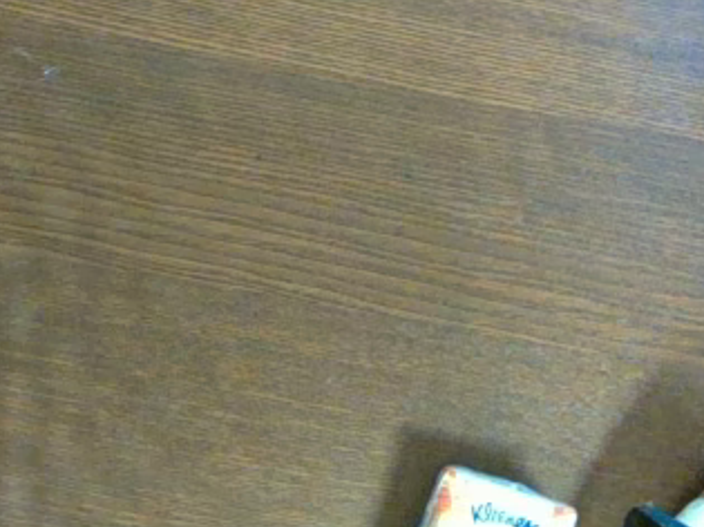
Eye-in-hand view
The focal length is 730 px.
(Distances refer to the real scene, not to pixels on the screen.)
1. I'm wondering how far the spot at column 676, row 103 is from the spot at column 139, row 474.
11.7 inches
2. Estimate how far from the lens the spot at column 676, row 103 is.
14.3 inches
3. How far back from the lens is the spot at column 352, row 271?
12.9 inches
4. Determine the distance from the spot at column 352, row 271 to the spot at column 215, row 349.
2.7 inches
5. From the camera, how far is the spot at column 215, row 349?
12.3 inches
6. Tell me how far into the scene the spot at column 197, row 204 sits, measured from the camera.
12.7 inches
